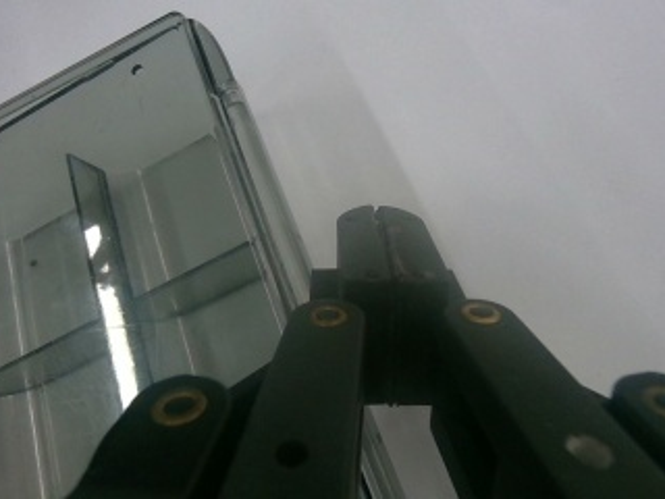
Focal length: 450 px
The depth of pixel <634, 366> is 0.12m.
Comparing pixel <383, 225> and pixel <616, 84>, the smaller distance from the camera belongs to pixel <383, 225>.
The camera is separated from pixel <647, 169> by 0.13m.
